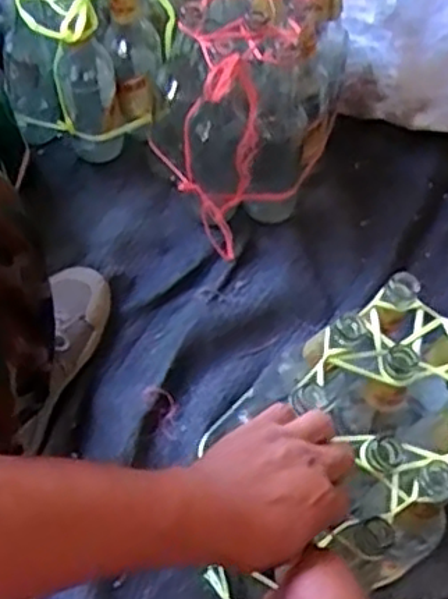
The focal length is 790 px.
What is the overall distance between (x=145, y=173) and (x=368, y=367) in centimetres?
46.5

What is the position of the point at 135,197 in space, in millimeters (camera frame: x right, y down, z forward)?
(-114, -132, 1004)

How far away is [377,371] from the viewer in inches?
26.65

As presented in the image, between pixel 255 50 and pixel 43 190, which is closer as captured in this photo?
pixel 255 50

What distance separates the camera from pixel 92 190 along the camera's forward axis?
39.71 inches

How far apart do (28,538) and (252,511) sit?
6.55 inches

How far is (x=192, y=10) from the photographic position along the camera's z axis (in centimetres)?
81.3

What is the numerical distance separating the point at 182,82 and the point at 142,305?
271 mm

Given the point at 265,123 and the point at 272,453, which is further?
the point at 265,123

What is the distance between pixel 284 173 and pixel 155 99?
0.185m

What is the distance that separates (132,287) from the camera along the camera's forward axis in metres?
0.964

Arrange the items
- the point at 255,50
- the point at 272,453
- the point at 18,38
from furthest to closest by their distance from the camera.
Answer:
the point at 18,38 → the point at 255,50 → the point at 272,453

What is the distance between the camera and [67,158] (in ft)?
3.373

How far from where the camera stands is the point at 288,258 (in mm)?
984

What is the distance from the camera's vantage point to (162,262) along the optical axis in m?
0.978

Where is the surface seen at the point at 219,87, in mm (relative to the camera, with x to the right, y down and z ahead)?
(-5, -211, 774)

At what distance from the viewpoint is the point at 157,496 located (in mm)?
467

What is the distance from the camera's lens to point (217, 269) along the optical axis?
0.964 meters

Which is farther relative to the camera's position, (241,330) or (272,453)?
(241,330)

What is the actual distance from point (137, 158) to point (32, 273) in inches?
24.23

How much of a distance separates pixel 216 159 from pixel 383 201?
9.88 inches

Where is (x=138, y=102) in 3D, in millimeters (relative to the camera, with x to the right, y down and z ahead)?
(-110, -253, 992)

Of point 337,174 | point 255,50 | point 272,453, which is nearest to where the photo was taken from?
point 272,453
